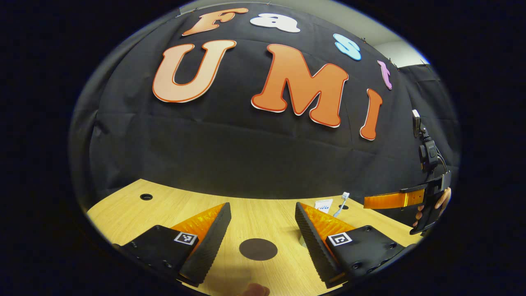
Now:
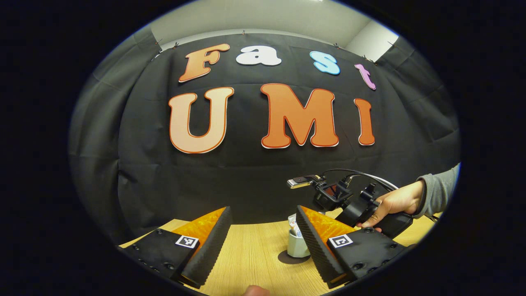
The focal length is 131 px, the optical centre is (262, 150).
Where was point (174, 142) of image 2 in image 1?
[155, 89]
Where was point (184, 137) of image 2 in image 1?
[166, 85]
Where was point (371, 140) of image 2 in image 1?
[372, 136]
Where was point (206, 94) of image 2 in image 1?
[204, 45]
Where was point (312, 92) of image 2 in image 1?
[326, 65]
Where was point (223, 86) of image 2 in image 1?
[226, 39]
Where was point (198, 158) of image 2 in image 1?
[176, 108]
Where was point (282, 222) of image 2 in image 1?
[255, 199]
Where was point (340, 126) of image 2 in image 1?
[345, 109]
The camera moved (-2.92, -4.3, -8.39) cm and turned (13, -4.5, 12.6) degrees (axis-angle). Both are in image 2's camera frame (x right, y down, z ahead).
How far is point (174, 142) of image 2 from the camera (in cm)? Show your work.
Match in image 1: (155, 89)
Lens distortion: too large to triangulate
Depth ≈ 47.7 cm
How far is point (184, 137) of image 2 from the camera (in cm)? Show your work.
Match in image 1: (166, 85)
Lens distortion: too large to triangulate
Depth ≈ 48.2 cm
